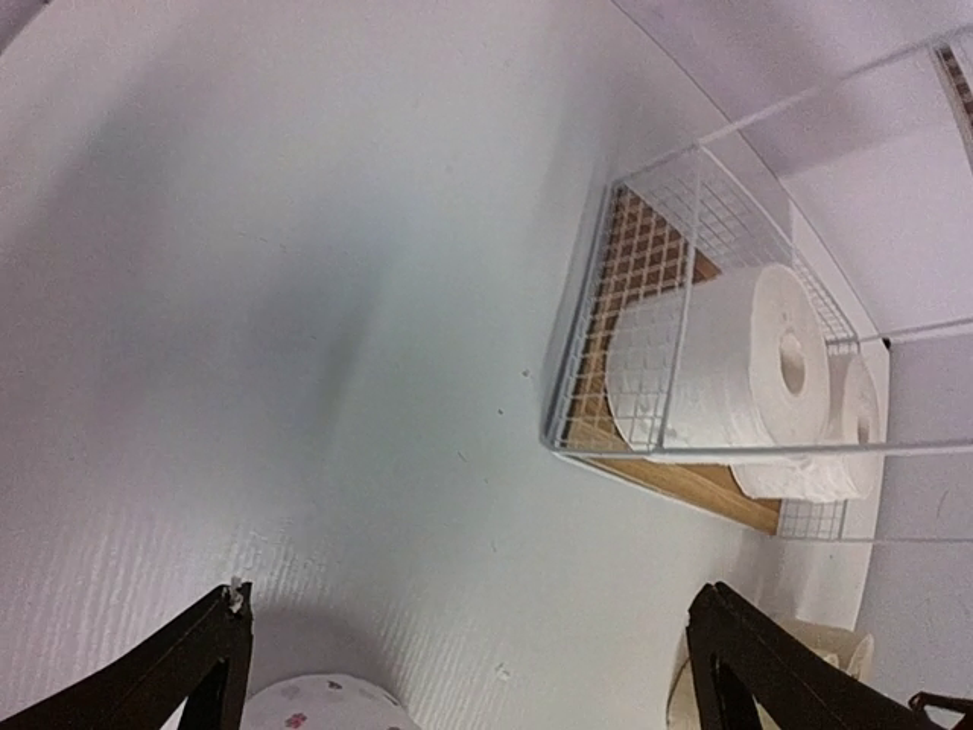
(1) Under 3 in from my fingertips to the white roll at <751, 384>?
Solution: No
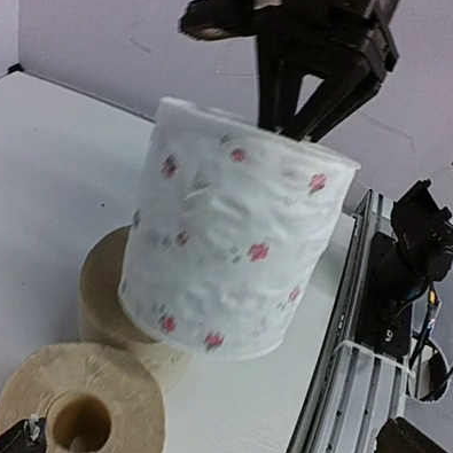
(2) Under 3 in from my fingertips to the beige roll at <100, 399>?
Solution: No
